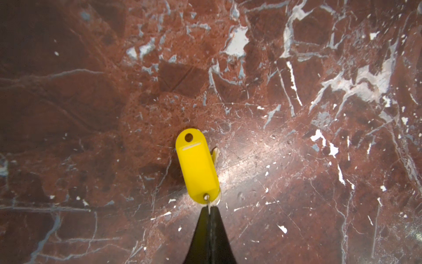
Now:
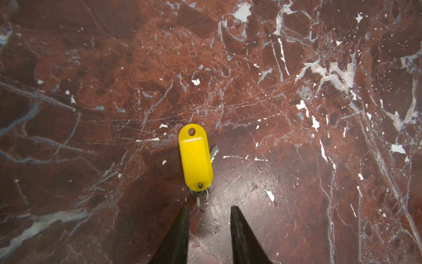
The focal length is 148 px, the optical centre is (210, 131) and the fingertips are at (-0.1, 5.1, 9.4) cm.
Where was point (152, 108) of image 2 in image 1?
[157, 188]
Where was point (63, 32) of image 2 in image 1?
[50, 144]
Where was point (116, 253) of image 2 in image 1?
out of view
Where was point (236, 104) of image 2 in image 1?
[241, 157]
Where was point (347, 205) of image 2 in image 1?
[364, 217]
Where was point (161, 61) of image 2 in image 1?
[153, 140]
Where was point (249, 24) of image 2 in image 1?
[247, 56]
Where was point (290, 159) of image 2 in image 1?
[303, 193]
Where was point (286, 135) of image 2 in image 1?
[299, 172]
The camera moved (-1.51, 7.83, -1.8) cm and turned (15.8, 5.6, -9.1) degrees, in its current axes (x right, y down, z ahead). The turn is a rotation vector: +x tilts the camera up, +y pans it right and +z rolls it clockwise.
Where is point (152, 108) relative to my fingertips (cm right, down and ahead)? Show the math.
Match in image 1: (157, 188)
Lens distortion: small
With the camera's turn undone = (157, 188) rotated by (-15.8, -5.6, 9.1) degrees = (116, 233)
Shift in y = 233 - 108 = 125 px
Pixels from centre = 233 - 131 = 102 px
Depth = (focal length * move down - pixels from centre * move ahead) / shift = (148 * 7.83 - 102 * (-1.8)) / 125 = (1158.84 - (-183.6)) / 125 = 1342.44 / 125 = 10.7 cm
Right of the camera ≈ -4.2 cm
Down from the camera ≈ -1.5 cm
Offset = (right, down, depth) - fingertips = (-4.2, -1.5, 10.7) - (-0.1, 5.1, 9.4) = (-4.1, -6.6, 1.3) cm
Between the fingers? no
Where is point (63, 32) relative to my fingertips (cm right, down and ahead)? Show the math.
Match in image 1: (50, 144)
Lens distortion: small
With the camera's turn undone = (50, 144) rotated by (-15.8, -5.6, 9.1) degrees = (3, 159)
Shift in y = 159 - 32 = 127 px
Pixels from centre = 159 - 131 = 28 px
Depth = (focal length * move down - pixels from centre * move ahead) / shift = (148 * 7.83 - 28 * (-1.8)) / 127 = (1158.84 - (-50.4)) / 127 = 1209.24 / 127 = 9.5 cm
Right of the camera ≈ -9.5 cm
Down from the camera ≈ -6.0 cm
Offset = (right, down, depth) - fingertips = (-9.5, -6.0, 9.5) - (-0.1, 5.1, 9.4) = (-9.4, -11.1, 0.1) cm
Between the fingers? no
